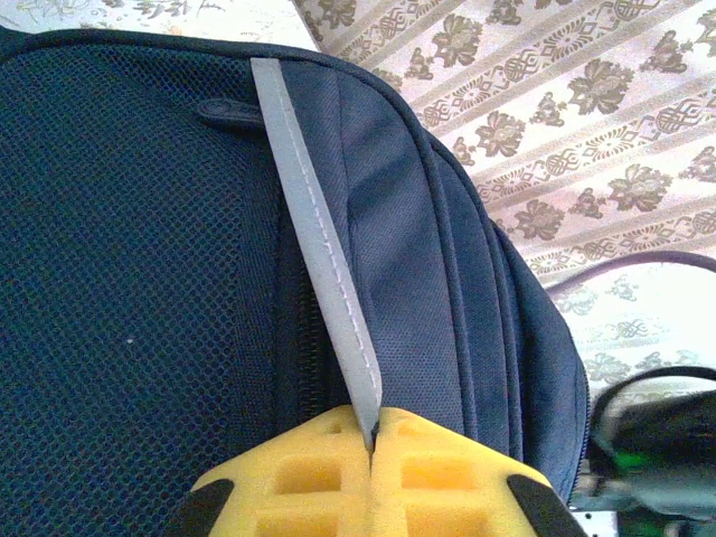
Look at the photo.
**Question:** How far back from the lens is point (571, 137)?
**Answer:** ~22.7 in.

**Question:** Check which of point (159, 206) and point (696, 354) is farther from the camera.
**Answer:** Point (696, 354).

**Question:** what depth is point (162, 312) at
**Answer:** ~4.2 in.

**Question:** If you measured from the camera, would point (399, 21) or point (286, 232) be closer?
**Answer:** Point (286, 232).

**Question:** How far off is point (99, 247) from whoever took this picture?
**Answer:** ~4.3 in.

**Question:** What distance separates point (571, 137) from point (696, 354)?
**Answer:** ~14.6 in.

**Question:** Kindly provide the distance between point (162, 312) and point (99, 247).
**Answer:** ~1.0 in.

